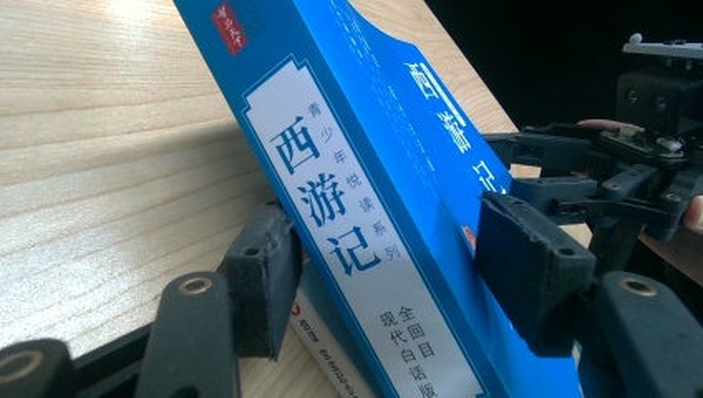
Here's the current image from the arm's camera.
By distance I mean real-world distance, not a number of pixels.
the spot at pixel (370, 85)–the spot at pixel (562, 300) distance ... 67mm
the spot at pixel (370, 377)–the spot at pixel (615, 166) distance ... 199mm
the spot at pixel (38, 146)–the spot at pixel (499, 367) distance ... 136mm
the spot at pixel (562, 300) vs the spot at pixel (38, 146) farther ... the spot at pixel (38, 146)
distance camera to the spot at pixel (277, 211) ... 89mm
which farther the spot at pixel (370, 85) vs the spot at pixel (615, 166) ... the spot at pixel (615, 166)
